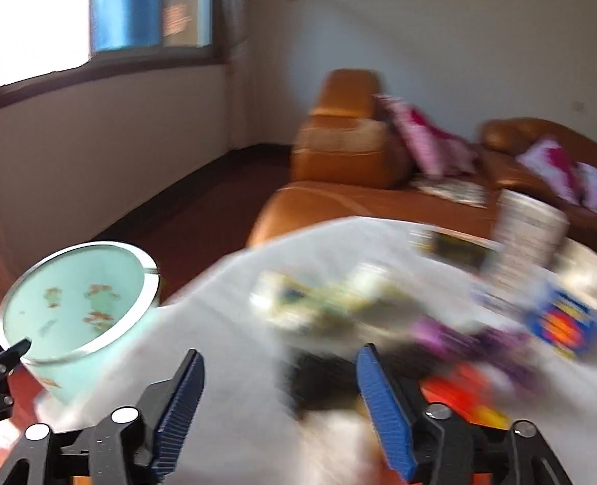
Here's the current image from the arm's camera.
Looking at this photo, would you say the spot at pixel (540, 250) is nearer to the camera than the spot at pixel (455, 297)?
Yes.

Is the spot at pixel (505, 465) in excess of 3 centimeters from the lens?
Yes.

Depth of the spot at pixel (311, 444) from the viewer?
18.3 centimeters.

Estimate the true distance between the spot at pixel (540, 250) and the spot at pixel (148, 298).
41.6 centimeters.

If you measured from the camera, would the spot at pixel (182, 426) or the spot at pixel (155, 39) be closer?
The spot at pixel (182, 426).

